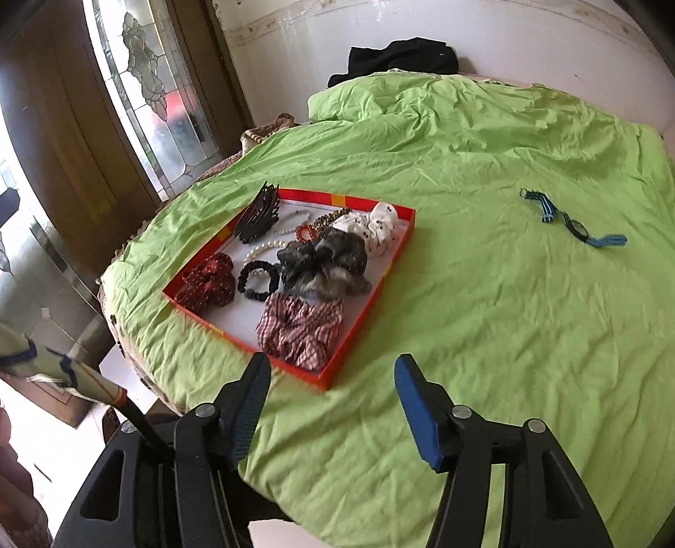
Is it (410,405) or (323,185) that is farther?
(323,185)

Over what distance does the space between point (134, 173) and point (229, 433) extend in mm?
1105

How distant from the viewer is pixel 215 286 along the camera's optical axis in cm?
30.0

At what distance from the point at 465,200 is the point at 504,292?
0.626ft

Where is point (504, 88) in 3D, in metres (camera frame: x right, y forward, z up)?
(0.389, 0.424, 0.441)

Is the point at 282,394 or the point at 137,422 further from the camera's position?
the point at 282,394

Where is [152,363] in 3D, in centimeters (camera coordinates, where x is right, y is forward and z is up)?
(-24.1, 27.6, -11.3)

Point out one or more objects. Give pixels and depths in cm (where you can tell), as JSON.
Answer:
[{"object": "red-rimmed tray", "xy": [352, 327], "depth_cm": 23.3}, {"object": "blue striped strap", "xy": [573, 220]}, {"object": "dark red dotted scrunchie", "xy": [207, 280], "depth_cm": 32.0}, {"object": "black scrunchie", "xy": [258, 280], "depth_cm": 32.9}, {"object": "green bedspread", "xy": [490, 315], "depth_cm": 24.9}]

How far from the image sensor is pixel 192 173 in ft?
3.270

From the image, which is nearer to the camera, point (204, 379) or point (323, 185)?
point (204, 379)

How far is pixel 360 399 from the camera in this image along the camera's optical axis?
8.12 inches

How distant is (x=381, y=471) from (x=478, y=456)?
15.6 cm

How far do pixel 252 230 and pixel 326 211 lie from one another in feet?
0.393

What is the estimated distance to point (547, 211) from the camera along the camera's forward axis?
1.114ft

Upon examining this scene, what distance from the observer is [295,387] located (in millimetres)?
225

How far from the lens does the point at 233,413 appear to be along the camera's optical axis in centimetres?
6.9

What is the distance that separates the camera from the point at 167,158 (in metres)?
0.872

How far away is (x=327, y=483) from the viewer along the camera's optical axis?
6.58 inches
